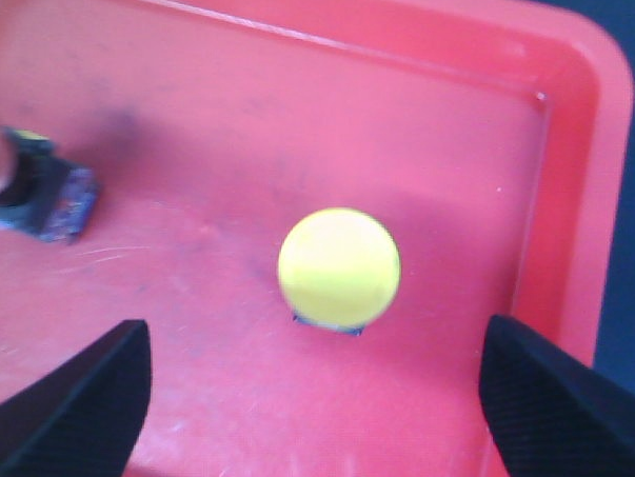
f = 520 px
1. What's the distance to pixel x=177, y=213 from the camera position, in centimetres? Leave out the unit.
24.9
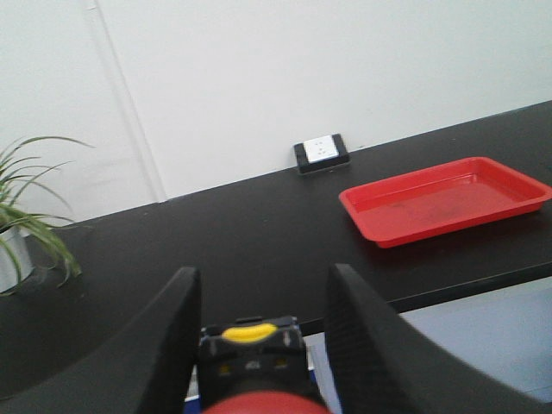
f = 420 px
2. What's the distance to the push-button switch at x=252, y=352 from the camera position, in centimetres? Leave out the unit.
10.4
